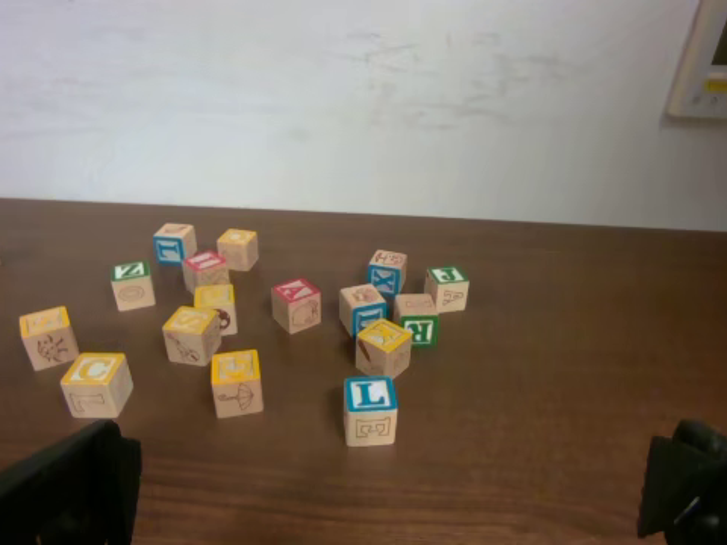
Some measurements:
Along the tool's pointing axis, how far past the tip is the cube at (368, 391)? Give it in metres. 0.179 metres
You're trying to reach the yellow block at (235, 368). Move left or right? Left
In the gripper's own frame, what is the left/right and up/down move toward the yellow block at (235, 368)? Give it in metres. Left by 0.088 metres, down by 0.122 metres
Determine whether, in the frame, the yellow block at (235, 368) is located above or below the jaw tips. Above
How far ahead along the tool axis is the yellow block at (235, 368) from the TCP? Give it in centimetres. 19.6 centimetres
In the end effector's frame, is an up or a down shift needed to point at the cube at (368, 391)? Down
